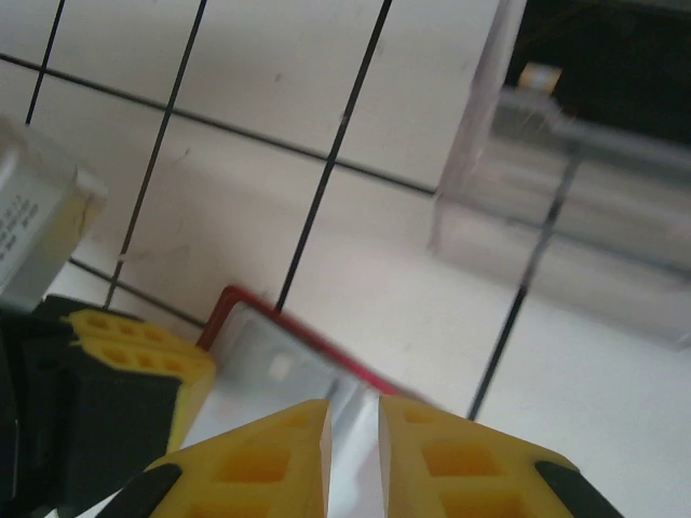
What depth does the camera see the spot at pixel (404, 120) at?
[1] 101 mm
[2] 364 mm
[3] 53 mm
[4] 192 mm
[4] 192 mm
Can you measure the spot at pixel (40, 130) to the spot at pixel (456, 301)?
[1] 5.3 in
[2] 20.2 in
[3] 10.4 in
[3] 10.4 in
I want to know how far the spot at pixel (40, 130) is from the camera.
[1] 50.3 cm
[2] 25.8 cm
[2] 25.8 cm
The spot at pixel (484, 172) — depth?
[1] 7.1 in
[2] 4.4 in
[1] 7.1 in
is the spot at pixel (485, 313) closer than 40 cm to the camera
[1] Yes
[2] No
[1] Yes
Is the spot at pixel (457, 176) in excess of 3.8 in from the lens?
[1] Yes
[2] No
[1] Yes
